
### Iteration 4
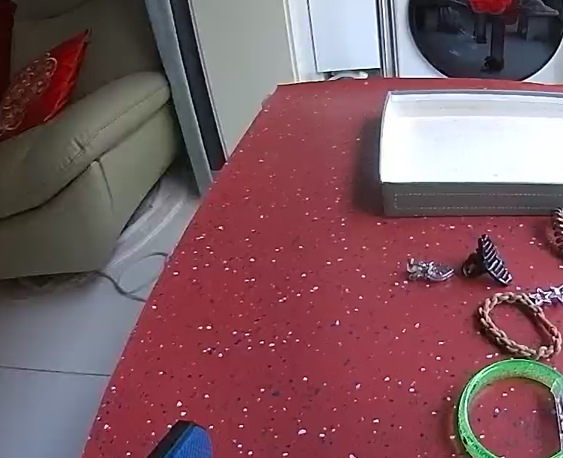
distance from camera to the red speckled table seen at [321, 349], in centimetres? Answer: 30.0 centimeters.
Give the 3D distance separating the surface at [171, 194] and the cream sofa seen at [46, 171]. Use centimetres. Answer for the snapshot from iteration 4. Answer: 61.9 centimeters.

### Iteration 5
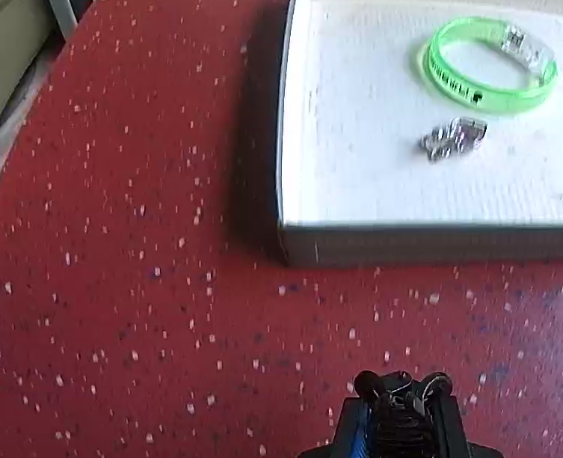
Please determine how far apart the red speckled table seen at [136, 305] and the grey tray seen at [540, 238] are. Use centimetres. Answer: 16.9 centimeters.
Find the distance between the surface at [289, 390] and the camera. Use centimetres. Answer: 16.7 centimeters.
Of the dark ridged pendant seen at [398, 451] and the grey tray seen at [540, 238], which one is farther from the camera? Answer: The grey tray.
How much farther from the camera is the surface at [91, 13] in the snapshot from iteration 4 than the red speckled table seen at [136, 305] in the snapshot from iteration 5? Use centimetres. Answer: 117.1 centimeters.
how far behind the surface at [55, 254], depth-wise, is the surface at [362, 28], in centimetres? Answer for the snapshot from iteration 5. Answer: 5.0 centimeters.
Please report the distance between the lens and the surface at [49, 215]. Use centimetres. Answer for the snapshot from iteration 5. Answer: 23.1 centimeters.
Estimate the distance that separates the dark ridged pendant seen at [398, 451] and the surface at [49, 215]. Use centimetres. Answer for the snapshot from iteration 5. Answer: 21.2 centimeters.
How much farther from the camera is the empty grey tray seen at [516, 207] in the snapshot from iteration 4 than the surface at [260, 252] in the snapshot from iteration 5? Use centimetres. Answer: 15.5 centimeters.
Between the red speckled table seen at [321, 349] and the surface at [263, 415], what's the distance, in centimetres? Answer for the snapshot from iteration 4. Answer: 6.0 centimeters.
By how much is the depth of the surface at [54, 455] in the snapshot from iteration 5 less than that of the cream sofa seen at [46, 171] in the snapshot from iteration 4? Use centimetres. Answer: 82.6 centimeters.
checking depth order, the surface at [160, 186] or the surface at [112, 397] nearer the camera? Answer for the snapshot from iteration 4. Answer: The surface at [112, 397].
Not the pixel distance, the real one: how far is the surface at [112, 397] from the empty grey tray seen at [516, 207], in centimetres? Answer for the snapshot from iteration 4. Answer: 35.6 centimeters.
